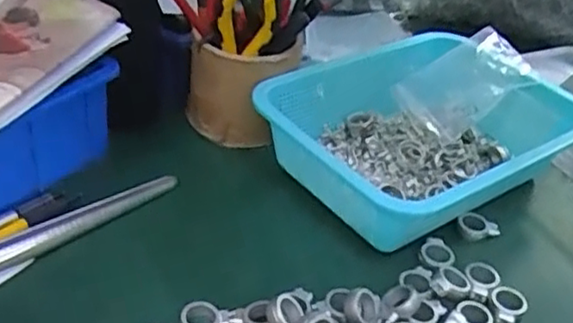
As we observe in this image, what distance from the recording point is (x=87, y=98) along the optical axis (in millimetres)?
522

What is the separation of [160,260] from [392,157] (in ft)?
0.731

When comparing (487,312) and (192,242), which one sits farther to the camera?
(192,242)

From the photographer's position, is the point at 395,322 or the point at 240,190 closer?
the point at 395,322

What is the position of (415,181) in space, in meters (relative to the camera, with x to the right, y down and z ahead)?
(0.111, 0.017, 0.564)

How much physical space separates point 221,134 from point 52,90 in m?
0.186

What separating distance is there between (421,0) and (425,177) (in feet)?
1.101

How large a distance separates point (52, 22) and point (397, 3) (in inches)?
19.10

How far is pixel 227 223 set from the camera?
53.3cm

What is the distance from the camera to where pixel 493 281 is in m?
0.489

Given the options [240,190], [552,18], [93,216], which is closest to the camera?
[93,216]

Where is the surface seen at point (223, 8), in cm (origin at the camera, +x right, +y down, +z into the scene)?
(-5.0, -12.1, 51.8)

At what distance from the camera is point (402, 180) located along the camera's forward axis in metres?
0.560

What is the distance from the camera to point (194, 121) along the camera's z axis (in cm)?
59.8

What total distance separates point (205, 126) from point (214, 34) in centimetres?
9.1

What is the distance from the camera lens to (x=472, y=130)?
0.642 metres

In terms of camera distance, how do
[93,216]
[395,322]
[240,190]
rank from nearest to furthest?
1. [395,322]
2. [93,216]
3. [240,190]

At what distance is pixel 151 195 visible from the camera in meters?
0.530

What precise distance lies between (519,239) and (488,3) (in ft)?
1.127

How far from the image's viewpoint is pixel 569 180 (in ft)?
2.019

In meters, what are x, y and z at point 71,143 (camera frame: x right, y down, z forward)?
(-0.186, -0.016, 0.562)

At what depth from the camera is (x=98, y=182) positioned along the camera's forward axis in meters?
0.519

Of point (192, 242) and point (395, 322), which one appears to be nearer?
point (395, 322)
